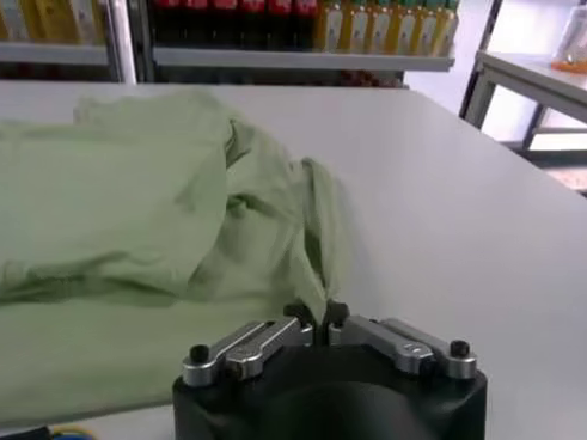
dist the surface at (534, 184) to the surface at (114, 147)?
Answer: approximately 16.7 inches
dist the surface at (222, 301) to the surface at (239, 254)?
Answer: approximately 1.3 inches
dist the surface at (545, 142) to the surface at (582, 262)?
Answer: approximately 97.4 inches
